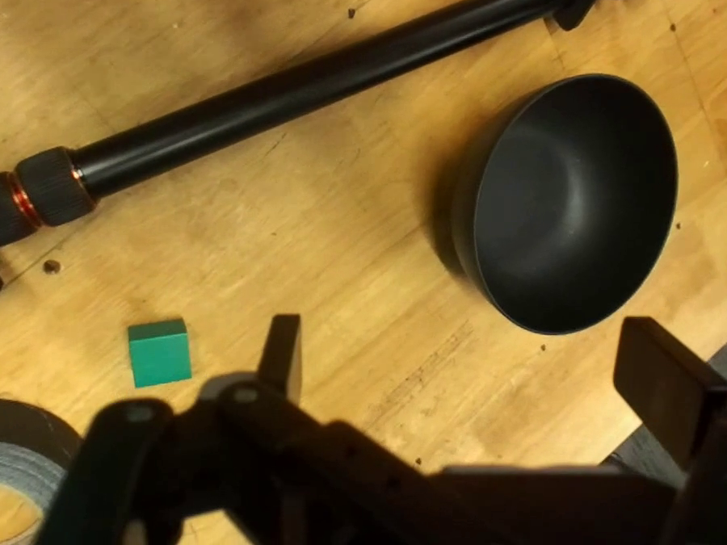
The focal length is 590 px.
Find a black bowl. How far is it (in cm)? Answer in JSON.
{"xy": [565, 192], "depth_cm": 44.6}
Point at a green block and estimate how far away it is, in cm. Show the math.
Location: (160, 352)
Opposite edges: (155, 323), (164, 382)
Apparent span = √((164 - 155)² + (382 - 323)²) = 60 px
Actual span ≈ 3.6 cm
Depth = focal length · actual span / apparent span = 590 · 3.6 / 60 = 35.4 cm
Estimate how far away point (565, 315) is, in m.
0.420
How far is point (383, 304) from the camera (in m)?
0.429
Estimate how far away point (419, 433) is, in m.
0.471
